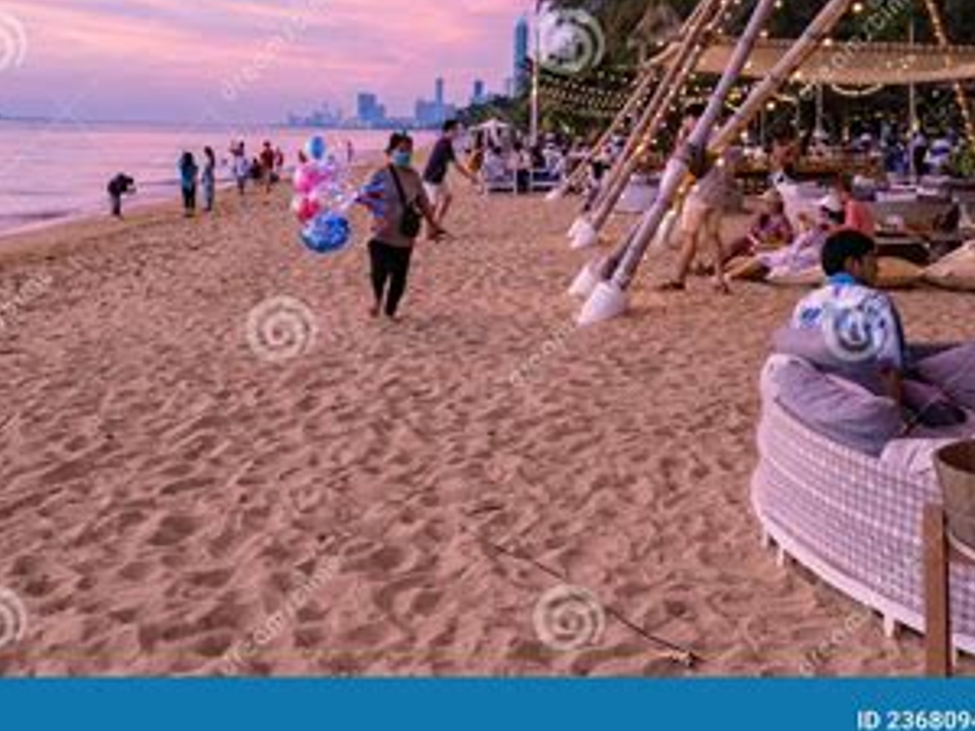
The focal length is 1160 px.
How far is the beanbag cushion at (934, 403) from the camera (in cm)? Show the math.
Edges: (902, 396), (965, 417)
True size ~ 29.0 cm
Apparent size = sqrt((965 - 902)**2 + (417 - 396)**2) = 66 px
Distance from the camera = focal length * true size / apparent size = 1160 * 29.0 / 66 = 509.7 cm
